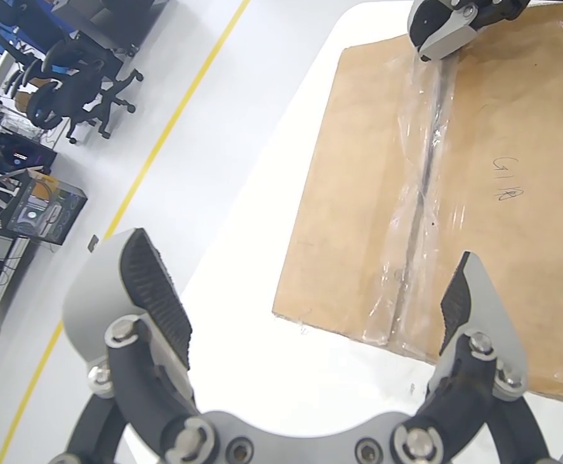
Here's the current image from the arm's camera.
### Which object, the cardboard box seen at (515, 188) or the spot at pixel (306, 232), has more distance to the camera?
the spot at pixel (306, 232)

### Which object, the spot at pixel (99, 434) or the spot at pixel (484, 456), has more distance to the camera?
the spot at pixel (484, 456)

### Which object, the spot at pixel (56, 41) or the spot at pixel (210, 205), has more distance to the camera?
the spot at pixel (56, 41)

